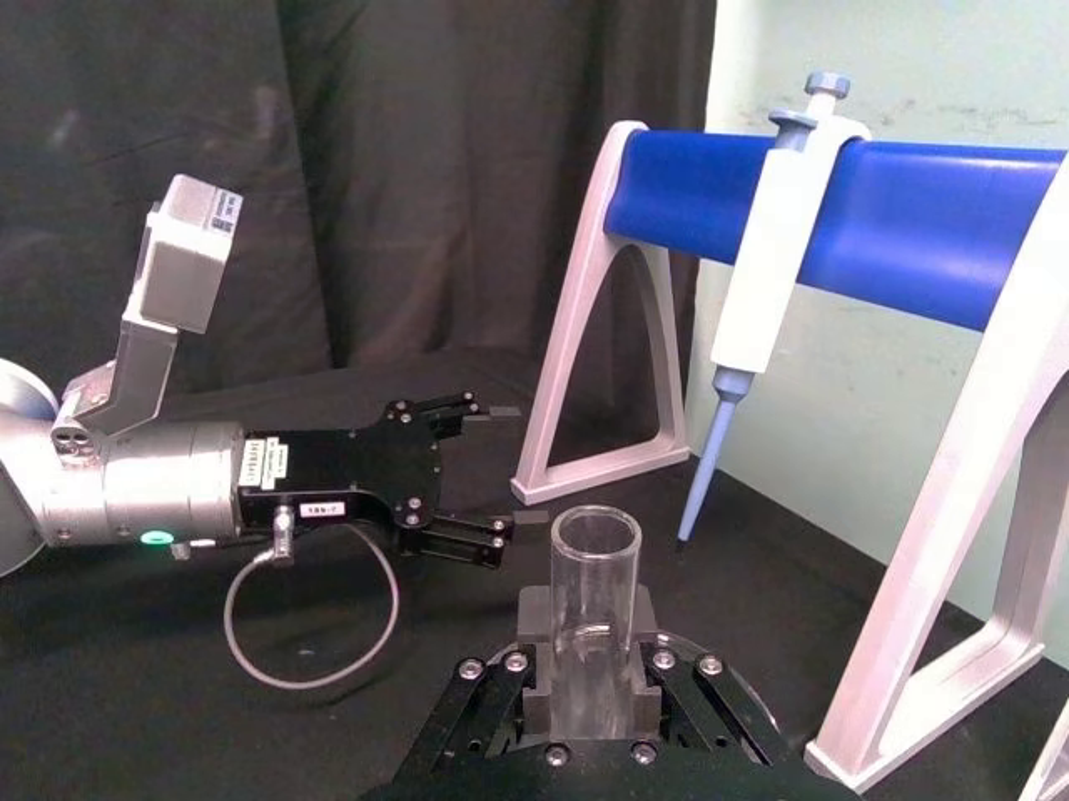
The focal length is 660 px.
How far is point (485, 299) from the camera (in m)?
0.829
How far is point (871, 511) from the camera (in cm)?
80.9
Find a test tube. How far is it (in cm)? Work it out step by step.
Pixel: (595, 538)
Edge pixels: (552, 622), (632, 622)
Apparent span = 632 - 552 = 80 px
Physical span: about 1.7 cm
Distance from the camera = focal length * physical span / apparent span = 660 * 1.7 / 80 = 14.0 cm
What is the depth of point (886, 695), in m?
0.283
